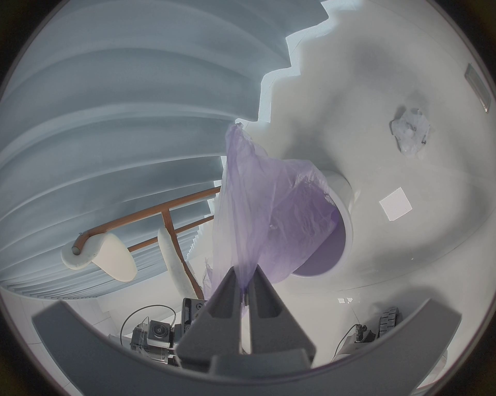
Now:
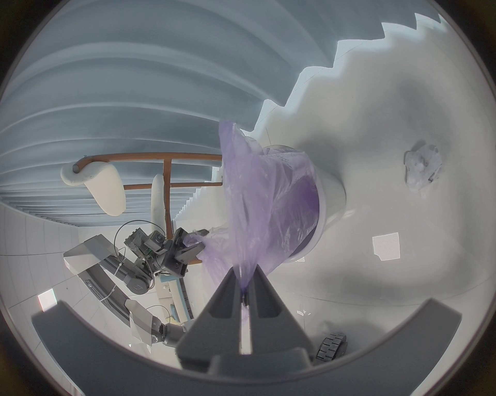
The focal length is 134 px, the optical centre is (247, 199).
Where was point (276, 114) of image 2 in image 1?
[252, 130]
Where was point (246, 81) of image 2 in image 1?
[214, 110]
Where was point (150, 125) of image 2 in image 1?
[134, 184]
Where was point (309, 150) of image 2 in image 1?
[298, 153]
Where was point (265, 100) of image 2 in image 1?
[237, 121]
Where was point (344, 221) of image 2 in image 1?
[357, 208]
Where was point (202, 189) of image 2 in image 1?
[205, 224]
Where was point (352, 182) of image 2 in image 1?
[350, 169]
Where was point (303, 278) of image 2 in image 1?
[338, 274]
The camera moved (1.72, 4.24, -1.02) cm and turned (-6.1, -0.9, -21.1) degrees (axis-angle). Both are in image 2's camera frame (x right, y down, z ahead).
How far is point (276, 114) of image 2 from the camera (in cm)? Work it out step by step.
In image 1: (252, 130)
Lens distortion: too large to triangulate
Depth by eye ≈ 52.1 cm
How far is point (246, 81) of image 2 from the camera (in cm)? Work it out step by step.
In image 1: (214, 110)
Lens distortion: too large to triangulate
Depth by eye ≈ 32.0 cm
